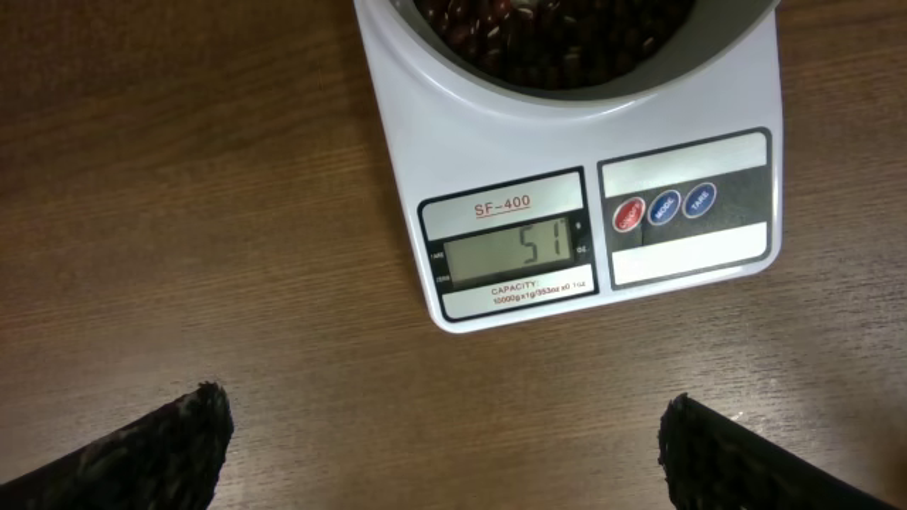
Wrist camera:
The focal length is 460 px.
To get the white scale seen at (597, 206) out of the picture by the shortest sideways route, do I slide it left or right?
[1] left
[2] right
[2]
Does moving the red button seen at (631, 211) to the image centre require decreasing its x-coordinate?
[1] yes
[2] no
[1]
